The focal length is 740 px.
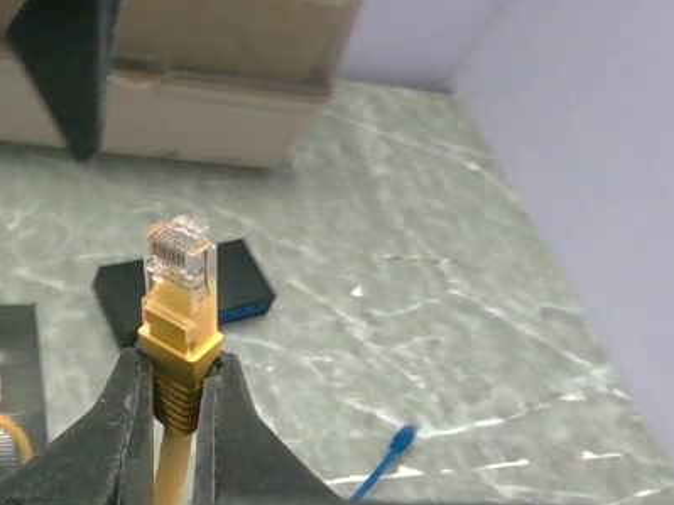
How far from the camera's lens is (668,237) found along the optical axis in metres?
0.760

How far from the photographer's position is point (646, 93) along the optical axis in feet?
2.590

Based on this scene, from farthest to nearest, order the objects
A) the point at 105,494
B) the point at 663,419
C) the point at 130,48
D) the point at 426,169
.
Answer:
the point at 426,169
the point at 663,419
the point at 130,48
the point at 105,494

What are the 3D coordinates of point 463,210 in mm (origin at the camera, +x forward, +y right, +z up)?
(861, 137, 47)

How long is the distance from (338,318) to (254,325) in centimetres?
8.6

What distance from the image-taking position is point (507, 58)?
95.8 cm

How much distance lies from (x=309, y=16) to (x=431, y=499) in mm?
409

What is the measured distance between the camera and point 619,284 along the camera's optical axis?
80.2 centimetres

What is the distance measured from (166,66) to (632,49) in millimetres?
479

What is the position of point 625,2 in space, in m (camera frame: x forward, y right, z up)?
(0.817, 0.290, 0.256)

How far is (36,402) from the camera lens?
1.559ft

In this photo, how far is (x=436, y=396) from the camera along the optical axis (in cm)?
66.8

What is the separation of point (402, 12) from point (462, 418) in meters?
0.513

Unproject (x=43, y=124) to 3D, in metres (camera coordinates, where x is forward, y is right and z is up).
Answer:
(0.623, -0.261, 0.115)

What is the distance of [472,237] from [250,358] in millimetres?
334

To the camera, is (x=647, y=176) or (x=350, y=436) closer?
(x=350, y=436)

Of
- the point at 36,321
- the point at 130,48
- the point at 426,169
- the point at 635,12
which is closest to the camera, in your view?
the point at 36,321

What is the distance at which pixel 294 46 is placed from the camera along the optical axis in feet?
2.130

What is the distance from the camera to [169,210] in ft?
2.212

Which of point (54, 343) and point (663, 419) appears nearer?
point (54, 343)

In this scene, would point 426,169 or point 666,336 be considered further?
point 426,169

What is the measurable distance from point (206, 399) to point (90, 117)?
0.710ft

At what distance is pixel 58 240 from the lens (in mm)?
597
